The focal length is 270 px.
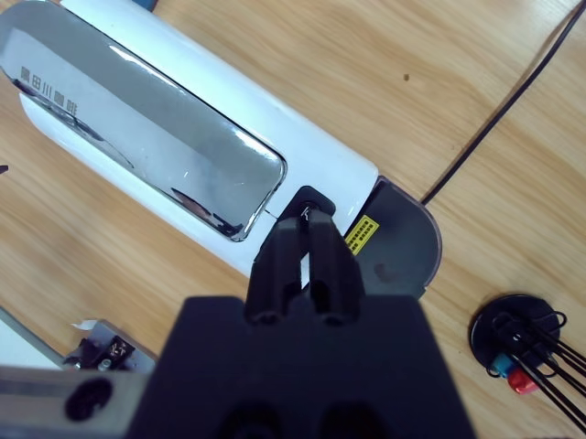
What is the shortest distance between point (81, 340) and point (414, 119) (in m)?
0.560

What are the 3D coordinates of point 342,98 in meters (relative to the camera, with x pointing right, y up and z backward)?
(0.051, 0.162, -0.329)

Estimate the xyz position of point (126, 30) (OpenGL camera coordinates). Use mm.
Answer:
(-89, 103, -136)

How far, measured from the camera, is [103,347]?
391mm

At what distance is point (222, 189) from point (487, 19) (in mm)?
371

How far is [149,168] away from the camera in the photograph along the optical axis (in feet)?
0.452

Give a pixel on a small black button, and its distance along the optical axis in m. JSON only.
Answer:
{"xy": [305, 196], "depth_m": 0.131}

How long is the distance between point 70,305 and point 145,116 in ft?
1.415

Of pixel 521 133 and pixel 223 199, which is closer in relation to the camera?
pixel 223 199

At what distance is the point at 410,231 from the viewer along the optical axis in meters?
0.178

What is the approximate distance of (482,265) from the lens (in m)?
0.340

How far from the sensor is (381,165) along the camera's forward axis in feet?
1.100

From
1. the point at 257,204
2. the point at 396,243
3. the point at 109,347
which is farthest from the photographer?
the point at 109,347

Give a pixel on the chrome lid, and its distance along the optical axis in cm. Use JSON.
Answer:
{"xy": [137, 128], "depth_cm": 13.3}

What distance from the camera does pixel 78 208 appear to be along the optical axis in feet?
1.266

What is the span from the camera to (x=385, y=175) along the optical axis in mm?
336

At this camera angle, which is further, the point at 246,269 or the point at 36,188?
the point at 36,188

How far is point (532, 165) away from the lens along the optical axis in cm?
31.6

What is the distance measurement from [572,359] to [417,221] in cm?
34.7
